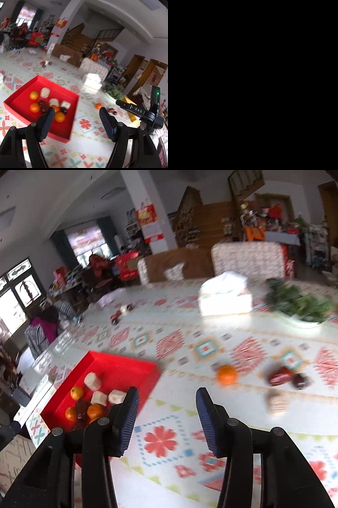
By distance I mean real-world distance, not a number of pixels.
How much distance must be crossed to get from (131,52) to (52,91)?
16.457 ft

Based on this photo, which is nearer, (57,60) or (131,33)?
(57,60)

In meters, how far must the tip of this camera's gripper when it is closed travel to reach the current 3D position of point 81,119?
0.213

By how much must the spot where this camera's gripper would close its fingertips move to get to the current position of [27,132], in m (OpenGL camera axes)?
(-0.043, -0.007, 0.077)

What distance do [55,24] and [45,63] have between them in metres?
2.454

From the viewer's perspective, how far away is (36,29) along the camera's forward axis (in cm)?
453.0

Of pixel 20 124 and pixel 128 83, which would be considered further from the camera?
pixel 128 83

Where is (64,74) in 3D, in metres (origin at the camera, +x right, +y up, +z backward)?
(-0.142, 0.067, -0.569)

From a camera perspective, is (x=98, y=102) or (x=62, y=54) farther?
(x=62, y=54)

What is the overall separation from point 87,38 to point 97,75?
4193 mm

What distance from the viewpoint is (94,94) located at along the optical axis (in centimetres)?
55.7

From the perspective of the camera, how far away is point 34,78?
327 millimetres

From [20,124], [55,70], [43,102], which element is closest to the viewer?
[20,124]

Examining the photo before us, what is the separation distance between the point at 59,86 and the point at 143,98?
1945 millimetres

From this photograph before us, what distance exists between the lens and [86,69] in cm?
109.9

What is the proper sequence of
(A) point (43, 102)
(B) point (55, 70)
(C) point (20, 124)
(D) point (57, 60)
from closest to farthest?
(C) point (20, 124), (A) point (43, 102), (B) point (55, 70), (D) point (57, 60)

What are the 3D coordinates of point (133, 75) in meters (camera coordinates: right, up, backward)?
(2.301, 0.427, -3.172)

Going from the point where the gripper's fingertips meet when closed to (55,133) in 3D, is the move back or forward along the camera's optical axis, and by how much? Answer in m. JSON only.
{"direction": "forward", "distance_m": 0.074}

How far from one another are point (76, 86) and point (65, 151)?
391 millimetres

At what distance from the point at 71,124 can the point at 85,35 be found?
16.487 ft

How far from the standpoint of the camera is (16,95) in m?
0.212

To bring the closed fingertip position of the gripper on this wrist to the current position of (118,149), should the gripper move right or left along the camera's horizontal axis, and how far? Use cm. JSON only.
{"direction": "right", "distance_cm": 4.0}

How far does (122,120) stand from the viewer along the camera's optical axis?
45.7 cm

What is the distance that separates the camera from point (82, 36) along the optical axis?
3941 mm

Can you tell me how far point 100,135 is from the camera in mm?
280

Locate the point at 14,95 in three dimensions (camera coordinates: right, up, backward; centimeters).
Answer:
(-24.3, -3.9, -20.0)

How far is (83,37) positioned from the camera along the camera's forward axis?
12.871ft
